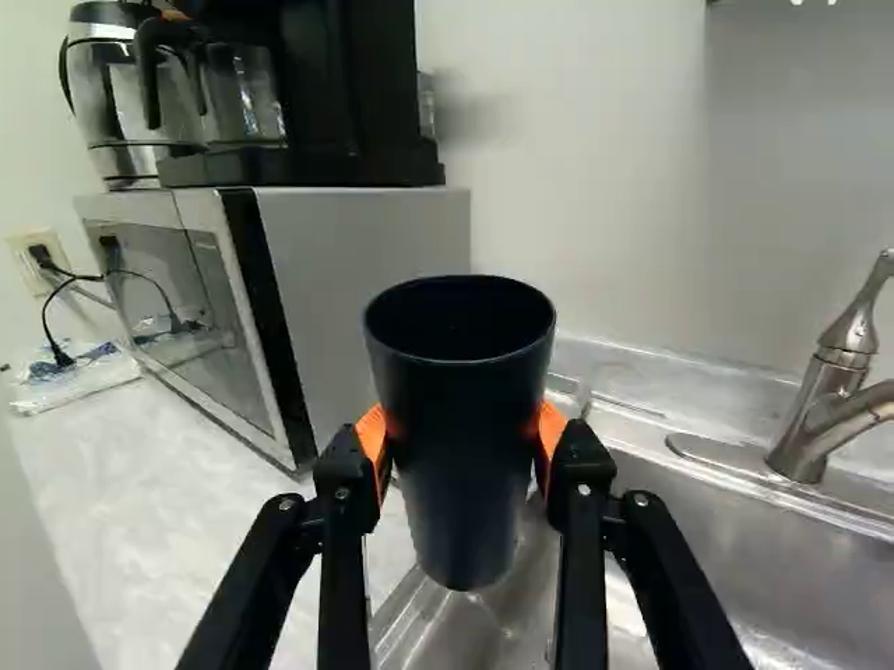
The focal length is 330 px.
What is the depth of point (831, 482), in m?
0.37
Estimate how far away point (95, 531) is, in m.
0.33
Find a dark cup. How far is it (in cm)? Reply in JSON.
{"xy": [461, 419], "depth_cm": 11.0}
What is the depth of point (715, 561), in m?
0.41
